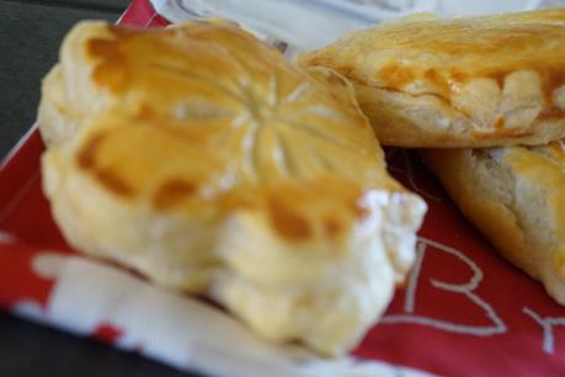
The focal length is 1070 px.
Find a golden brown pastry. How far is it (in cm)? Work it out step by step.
Position in the image: (227, 178)
Opposite edges: (57, 70), (396, 281)
Size in the image = sqrt((396 - 57)**2 + (281 - 70)**2) = 399 px
Actual size ~ 9.5 cm
Depth = focal length * actual size / size in the image = 1070 * 9.5 / 399 = 25.5 cm
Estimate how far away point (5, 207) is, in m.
0.274
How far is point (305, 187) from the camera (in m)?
0.254
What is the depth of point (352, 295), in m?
0.252
